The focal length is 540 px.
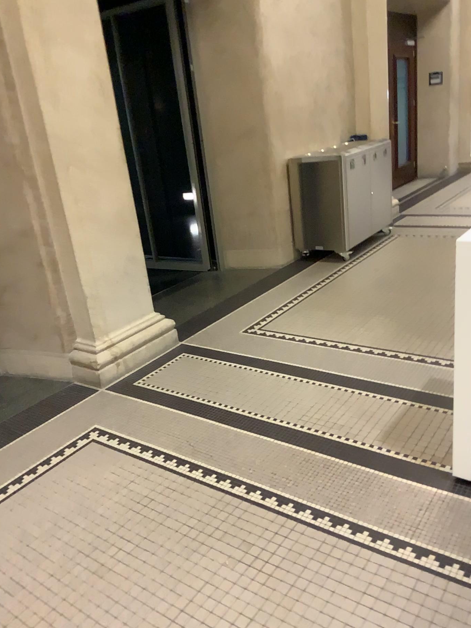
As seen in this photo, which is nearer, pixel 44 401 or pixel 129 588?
pixel 129 588

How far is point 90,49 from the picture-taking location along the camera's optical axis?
3093mm

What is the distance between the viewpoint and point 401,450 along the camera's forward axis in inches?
94.5

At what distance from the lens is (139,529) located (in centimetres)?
214

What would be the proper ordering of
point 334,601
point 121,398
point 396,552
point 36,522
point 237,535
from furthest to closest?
point 121,398 > point 36,522 > point 237,535 > point 396,552 > point 334,601

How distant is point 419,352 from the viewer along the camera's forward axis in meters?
3.22

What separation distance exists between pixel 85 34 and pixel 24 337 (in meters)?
1.87

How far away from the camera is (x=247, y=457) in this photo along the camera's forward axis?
2501mm

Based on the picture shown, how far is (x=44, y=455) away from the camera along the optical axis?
271 cm

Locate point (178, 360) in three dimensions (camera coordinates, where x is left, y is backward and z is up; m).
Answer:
(0.38, -3.57, -0.30)

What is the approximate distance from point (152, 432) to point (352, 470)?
3.45ft

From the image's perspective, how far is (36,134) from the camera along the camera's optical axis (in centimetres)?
297

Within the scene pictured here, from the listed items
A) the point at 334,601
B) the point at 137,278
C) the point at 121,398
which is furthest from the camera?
the point at 137,278

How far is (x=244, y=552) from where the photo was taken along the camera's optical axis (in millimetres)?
1967

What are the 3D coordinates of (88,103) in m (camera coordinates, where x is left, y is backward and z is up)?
(0.85, -3.14, 1.22)

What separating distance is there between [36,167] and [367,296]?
2.54m

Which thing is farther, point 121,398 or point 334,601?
point 121,398

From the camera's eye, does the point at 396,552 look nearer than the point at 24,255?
Yes

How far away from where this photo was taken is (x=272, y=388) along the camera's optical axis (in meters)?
3.06

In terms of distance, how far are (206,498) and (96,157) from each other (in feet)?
6.85

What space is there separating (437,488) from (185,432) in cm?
123

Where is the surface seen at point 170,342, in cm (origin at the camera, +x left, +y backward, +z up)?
(45, -379, -20)

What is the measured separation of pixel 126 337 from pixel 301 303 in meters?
1.43
